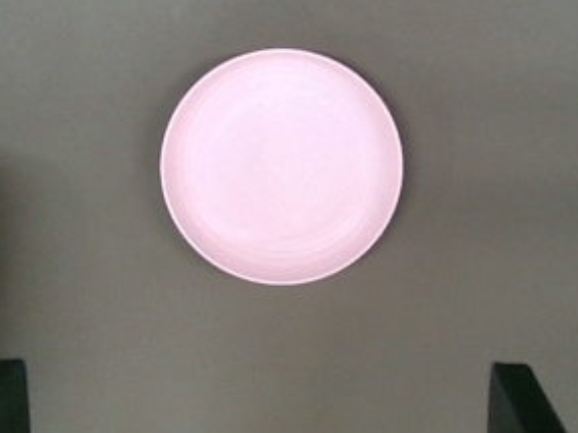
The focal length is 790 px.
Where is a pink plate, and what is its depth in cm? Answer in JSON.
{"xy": [281, 166], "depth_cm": 66.3}
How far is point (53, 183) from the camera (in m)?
0.671
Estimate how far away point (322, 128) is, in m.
0.657
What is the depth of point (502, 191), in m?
0.673
